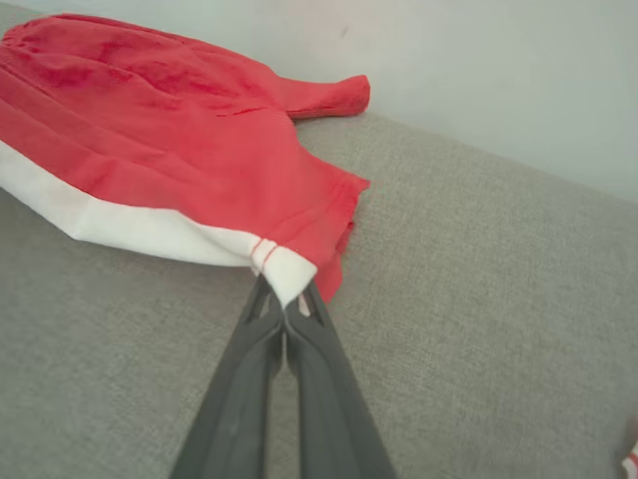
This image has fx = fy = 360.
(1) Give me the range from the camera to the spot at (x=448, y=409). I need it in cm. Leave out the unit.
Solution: 16.7
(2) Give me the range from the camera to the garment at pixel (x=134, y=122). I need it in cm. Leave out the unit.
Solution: 24.8
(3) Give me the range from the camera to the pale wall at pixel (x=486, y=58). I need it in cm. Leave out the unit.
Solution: 39.5
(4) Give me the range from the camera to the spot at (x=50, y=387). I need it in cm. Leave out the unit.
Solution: 15.5
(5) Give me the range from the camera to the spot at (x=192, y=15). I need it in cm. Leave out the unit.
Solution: 49.1
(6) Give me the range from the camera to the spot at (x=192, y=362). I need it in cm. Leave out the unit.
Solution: 16.7
